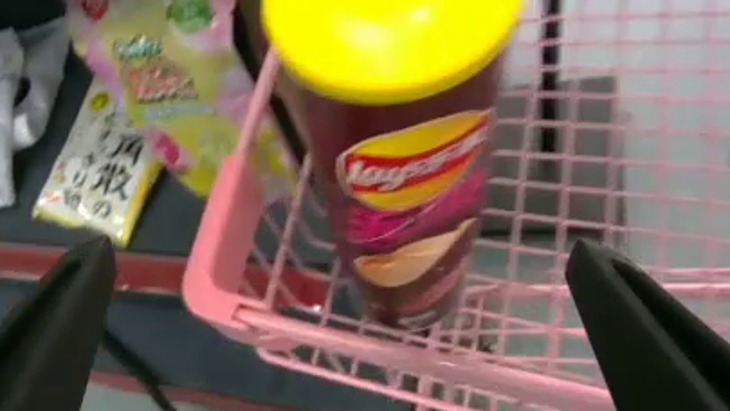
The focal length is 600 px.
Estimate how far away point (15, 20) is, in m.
0.741
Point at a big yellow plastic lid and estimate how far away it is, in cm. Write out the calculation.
Location: (390, 24)
Edges: (265, 28), (511, 28)
Apparent span = 511 - 265 = 246 px
True span ~ 6.4 cm
Distance = focal length * true span / apparent span = 600 * 6.4 / 246 = 15.6 cm
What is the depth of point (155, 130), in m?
0.486
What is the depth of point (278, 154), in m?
0.472
